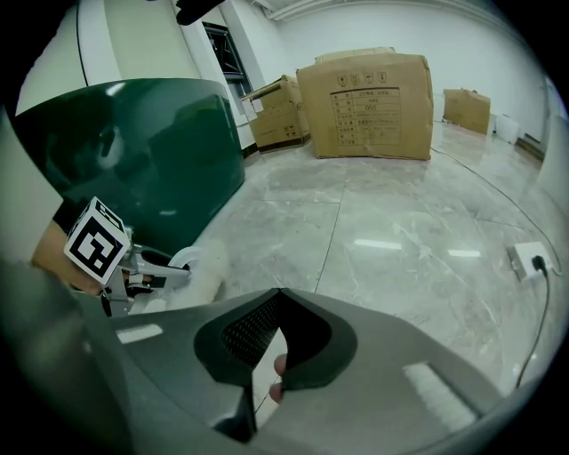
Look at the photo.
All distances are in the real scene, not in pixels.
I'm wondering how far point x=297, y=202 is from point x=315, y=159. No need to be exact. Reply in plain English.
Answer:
The estimated distance from point x=297, y=202 to point x=315, y=159 is 15 in.
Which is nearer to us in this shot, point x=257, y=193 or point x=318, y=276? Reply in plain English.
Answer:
Comparing point x=257, y=193 with point x=318, y=276, the nearer to the camera is point x=318, y=276.
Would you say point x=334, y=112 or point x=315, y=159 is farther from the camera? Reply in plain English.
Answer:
Comparing how far point x=334, y=112 and point x=315, y=159 are from the camera, the farther is point x=315, y=159.
